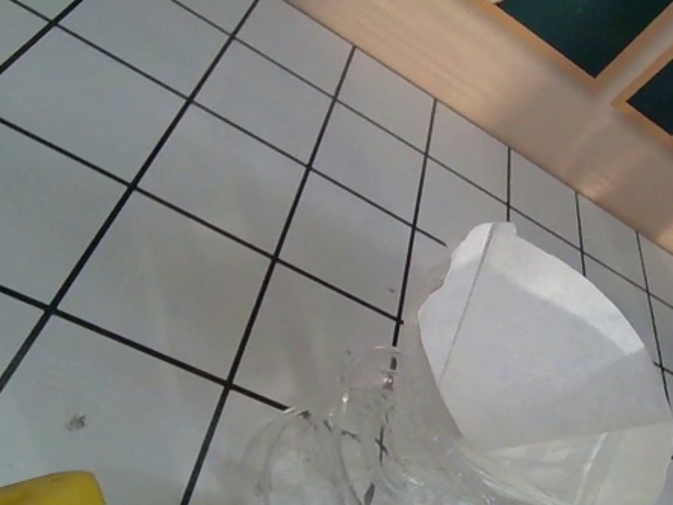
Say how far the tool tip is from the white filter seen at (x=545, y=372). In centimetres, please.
15.4 centimetres.
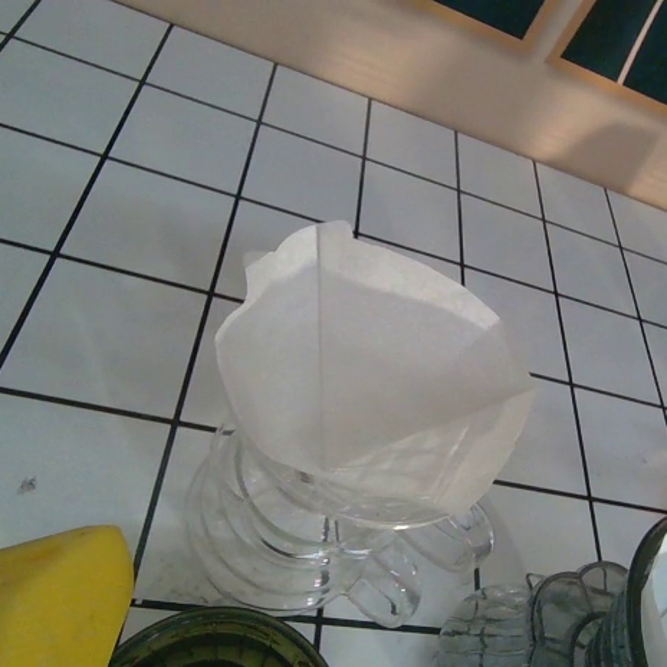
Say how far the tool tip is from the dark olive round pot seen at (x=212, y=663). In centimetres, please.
18.1 centimetres.
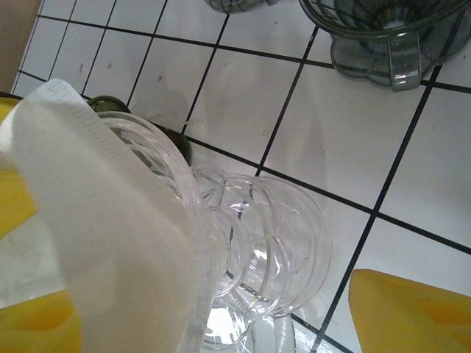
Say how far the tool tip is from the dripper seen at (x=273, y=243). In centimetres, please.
15.3 centimetres.
